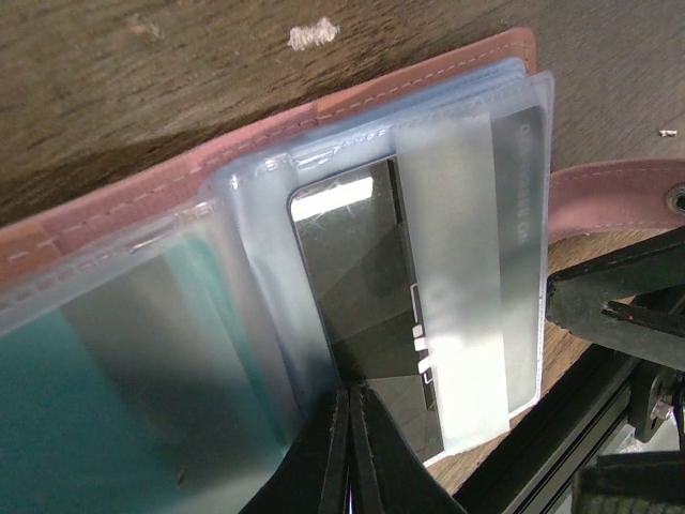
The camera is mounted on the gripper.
the surface at (161, 453) camera distance (mm) ... 66
the surface at (506, 449) distance from lens (mm) ... 180
the surface at (402, 53) camera range (mm) ... 79
straight-line distance the surface at (385, 64) to the surface at (161, 453) (mm) ... 77
the surface at (34, 27) depth value (mm) ... 49
